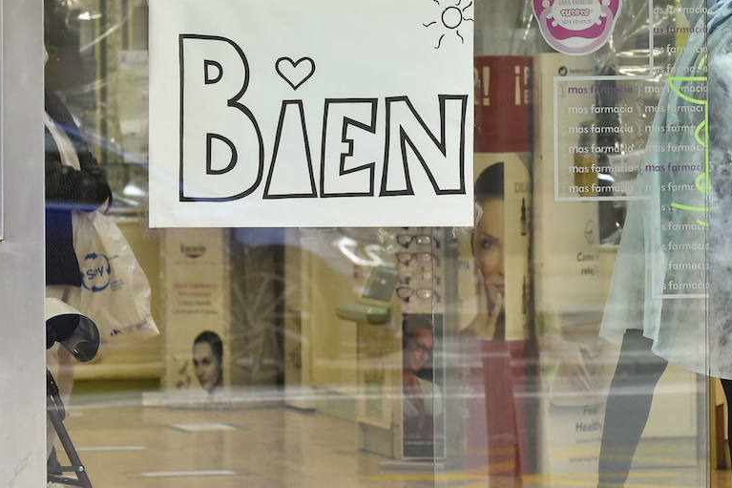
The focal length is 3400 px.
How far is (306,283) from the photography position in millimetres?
10866

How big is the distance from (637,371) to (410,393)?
60 cm

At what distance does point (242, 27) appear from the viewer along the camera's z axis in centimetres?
792

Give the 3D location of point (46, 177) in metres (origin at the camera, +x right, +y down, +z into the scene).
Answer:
(-0.76, -0.16, 8.05)

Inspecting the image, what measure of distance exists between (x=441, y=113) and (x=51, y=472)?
1.24 metres

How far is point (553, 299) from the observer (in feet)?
27.0

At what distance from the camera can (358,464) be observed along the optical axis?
8.77m

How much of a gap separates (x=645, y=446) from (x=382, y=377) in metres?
0.92

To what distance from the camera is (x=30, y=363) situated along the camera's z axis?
19.2 ft

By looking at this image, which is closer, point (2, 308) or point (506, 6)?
point (2, 308)

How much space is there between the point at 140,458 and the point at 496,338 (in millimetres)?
993

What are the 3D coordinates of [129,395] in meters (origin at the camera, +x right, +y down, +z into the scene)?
(-0.65, 0.42, 9.40)

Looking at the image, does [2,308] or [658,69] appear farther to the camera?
[658,69]

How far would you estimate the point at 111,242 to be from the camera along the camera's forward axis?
813 cm

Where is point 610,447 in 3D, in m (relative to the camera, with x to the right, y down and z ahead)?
(0.59, 0.49, 8.22)

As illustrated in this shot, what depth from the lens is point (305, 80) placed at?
26.2ft

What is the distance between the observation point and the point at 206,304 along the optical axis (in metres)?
12.2

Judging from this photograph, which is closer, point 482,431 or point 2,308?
point 2,308

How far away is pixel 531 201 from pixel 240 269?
3208 mm

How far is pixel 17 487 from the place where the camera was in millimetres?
5833

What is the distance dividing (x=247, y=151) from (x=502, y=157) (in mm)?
618
